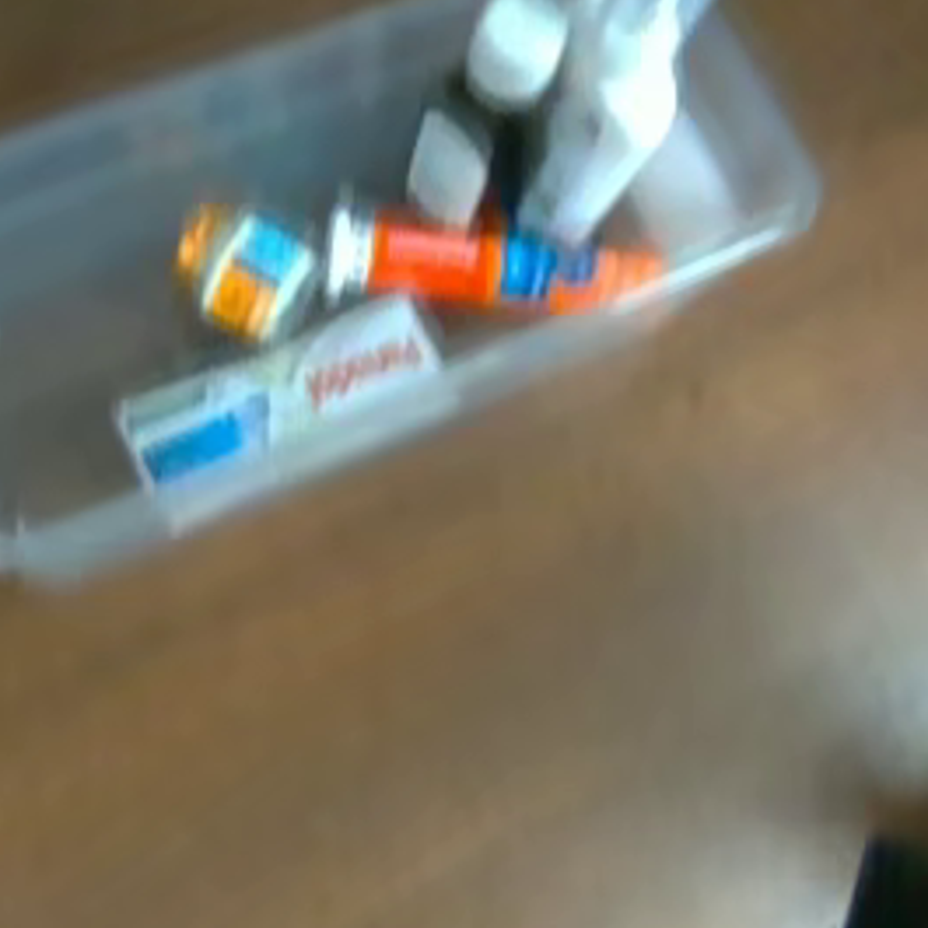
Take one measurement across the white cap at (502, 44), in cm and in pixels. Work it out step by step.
True span ≈ 3.0 cm
Edges: (473, 33), (554, 66)
Span in the image = sqrt((554 - 473)^2 + (66 - 33)^2) = 87 px
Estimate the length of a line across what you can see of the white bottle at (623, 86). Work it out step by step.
True span ≈ 4.1 cm
Edges: (566, 68), (677, 103)
Span in the image = sqrt((677 - 566)^2 + (103 - 68)^2) = 116 px
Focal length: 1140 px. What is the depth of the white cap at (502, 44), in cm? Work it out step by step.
Distance = focal length * true span / span in the image = 1140 * 3.0 / 87 = 39.3 cm
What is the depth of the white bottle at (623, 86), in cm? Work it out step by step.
Distance = focal length * true span / span in the image = 1140 * 4.1 / 116 = 40.3 cm
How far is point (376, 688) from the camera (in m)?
0.434
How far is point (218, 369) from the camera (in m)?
0.458
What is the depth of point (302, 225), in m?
0.476
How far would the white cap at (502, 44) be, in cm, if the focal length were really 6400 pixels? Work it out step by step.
Distance = focal length * true span / span in the image = 6400 * 3.0 / 87 = 220.7 cm
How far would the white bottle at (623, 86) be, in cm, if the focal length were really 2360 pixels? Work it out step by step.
Distance = focal length * true span / span in the image = 2360 * 4.1 / 116 = 83.4 cm
